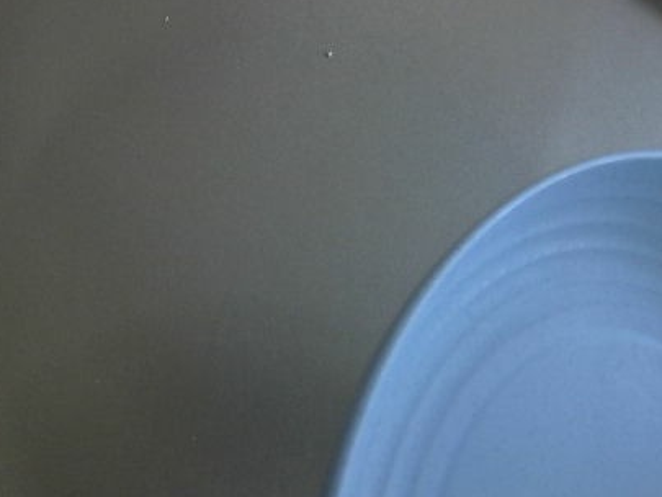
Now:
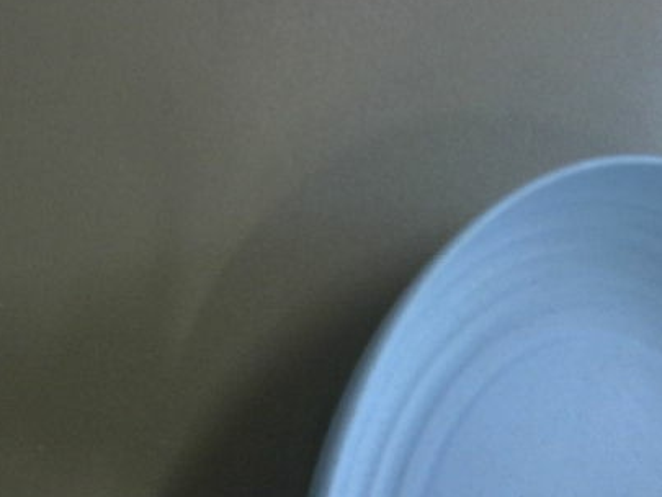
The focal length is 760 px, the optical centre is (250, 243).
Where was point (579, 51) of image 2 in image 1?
hidden
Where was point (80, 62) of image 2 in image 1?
[71, 310]
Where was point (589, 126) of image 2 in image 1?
hidden
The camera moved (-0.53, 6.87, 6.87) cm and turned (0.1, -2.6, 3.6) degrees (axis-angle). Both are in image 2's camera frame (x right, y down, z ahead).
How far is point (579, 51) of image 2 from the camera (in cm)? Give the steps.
In image 1: hidden, so can't triangulate
Depth by eye: about 23.8 cm
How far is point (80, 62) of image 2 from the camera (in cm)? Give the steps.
In image 1: (71, 310)
Lens distortion: small
Without the rotation = (71, 310) rotated by (-0.1, 2.6, -3.6) degrees = (112, 321)
Parallax in y = 321 - 62 = 259 px
Pixels from centre = 321 - 243 = 78 px
Depth = (focal length * move down - pixels from centre * move ahead) / parallax = (760 * 6.87 - 78 * 6.87) / 259 = (5221.2 - 535.86) / 259 = 4685.34 / 259 = 18.1 cm
